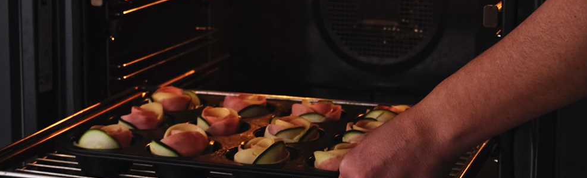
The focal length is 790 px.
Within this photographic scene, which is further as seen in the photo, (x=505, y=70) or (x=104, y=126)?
(x=104, y=126)

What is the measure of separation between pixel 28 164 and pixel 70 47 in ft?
0.77

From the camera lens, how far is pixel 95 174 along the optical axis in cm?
127

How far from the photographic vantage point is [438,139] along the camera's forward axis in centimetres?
91

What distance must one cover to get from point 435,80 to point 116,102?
2.10 feet

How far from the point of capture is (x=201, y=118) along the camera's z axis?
144cm

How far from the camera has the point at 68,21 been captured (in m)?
1.44

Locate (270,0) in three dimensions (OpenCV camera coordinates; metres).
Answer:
(-0.05, -0.19, 1.72)

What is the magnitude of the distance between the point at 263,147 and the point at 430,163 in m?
0.41

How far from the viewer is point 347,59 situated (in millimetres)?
1678

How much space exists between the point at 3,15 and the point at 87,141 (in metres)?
0.30

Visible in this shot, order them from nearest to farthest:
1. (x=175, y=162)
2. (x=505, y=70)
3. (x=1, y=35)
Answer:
(x=505, y=70)
(x=175, y=162)
(x=1, y=35)

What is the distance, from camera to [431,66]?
1.60 m

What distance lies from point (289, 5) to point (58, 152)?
0.60 meters

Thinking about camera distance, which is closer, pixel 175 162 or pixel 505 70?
pixel 505 70

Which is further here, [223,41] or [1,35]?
[223,41]

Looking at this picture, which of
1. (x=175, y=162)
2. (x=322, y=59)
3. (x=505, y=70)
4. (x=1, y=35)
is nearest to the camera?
(x=505, y=70)

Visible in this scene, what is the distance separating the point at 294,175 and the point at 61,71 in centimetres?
55

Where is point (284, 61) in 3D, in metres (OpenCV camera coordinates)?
(-0.02, -0.06, 1.75)

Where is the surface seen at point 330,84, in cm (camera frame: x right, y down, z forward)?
(8, -1, 172)

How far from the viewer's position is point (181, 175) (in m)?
1.22

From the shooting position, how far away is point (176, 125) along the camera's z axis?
1.39 meters

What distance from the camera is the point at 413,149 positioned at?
92 cm
